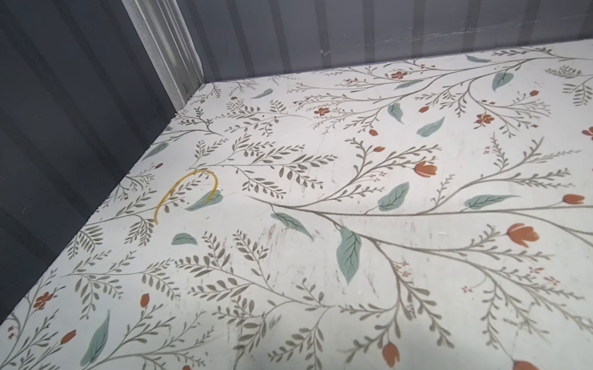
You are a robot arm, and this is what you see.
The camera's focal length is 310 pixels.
Need depth of point x=522, y=108 from the camera.
a: 255 millimeters
b: 635 millimeters
c: 402 millimeters
a
Point x=99, y=40 vs point x=419, y=265, which is nearer the lens?
a: point x=99, y=40
b: point x=419, y=265
b
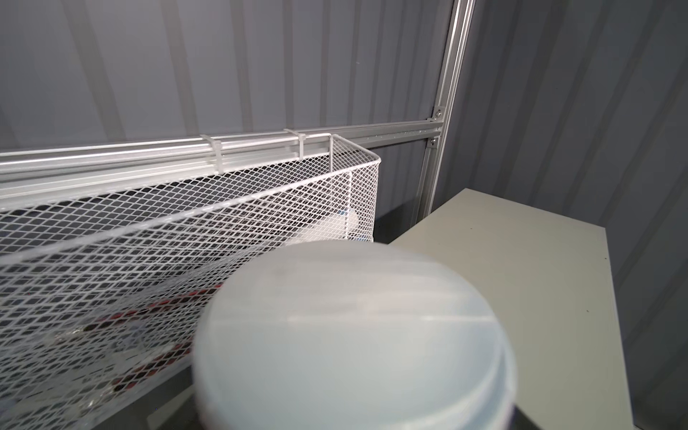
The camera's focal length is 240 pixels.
Need depth of point x=101, y=235 from the camera.
a: 108 millimeters
b: 502 millimeters
c: 50 millimeters
d: 233 millimeters
a
Point x=512, y=85 vs point x=478, y=267, which is nearer the lens?
a: point x=478, y=267
b: point x=512, y=85
a
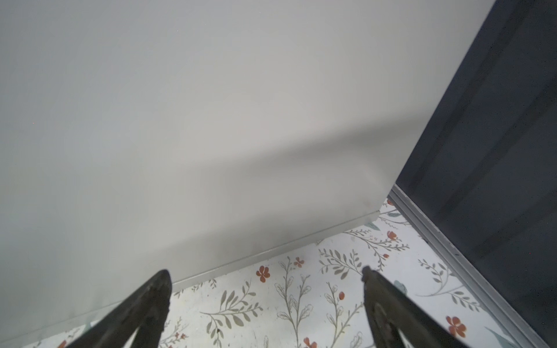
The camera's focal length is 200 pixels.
Need depth of point x=160, y=142 from the camera.
a: 111 millimeters
b: 69 millimeters
c: 177 millimeters
a
Point x=381, y=319 vs point x=49, y=237, which is nearer the lens?
a: point x=49, y=237
b: point x=381, y=319
b
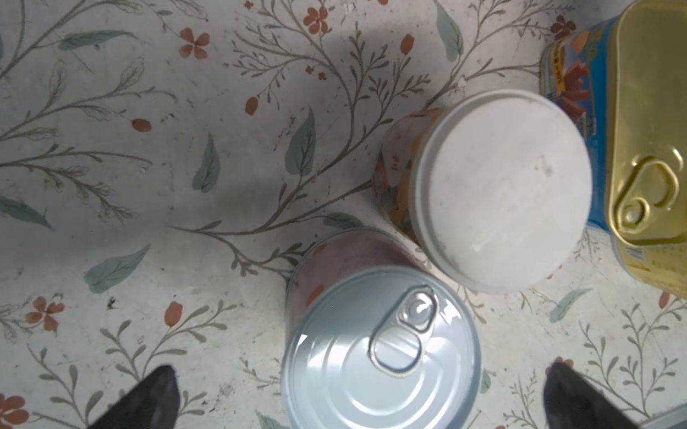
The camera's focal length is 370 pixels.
Need depth of point x=16, y=374 from the camera.
a: 112 millimeters
b: 295 millimeters
c: 182 millimeters
c
Point x=3, y=123 vs point x=432, y=143, which is nearer the lens?
a: point x=432, y=143
b: point x=3, y=123
a
